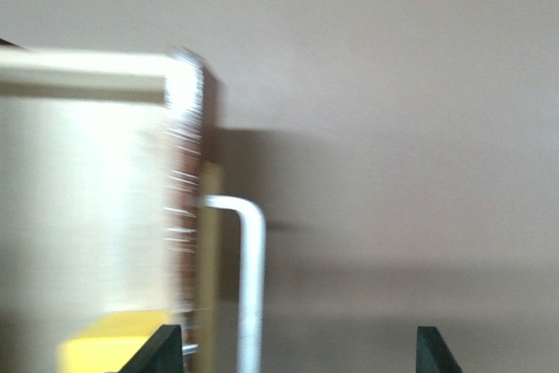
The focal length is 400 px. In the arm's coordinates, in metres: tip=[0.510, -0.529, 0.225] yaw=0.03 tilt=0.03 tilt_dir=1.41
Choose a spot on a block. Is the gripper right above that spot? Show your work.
Block: at (107, 349)
Spot straight below the gripper: (314, 233)
Offset right in the image ≈ -0.119 m
Offset up in the image ≈ -0.035 m
Image right, in the arm's axes = (cos(yaw), sin(yaw)) = (cos(0.03), sin(0.03)) = (1.000, 0.030)
Image up, in the arm's axes = (-sin(yaw), cos(yaw)) = (-0.030, 1.000)
Move = offset right * image right + offset up * image up = -0.119 * (1.000, 0.030) + (-0.035) * (-0.030, 1.000) = (-0.118, -0.039) m
Target = tip + move = (0.510, -0.529) + (-0.118, -0.039) = (0.392, -0.568) m
Distance to move = sqrt((-0.118)^2 + (-0.039)^2) = 0.124 m
Lined up (within 0.02 m)? 0.124 >= 0.02, so no
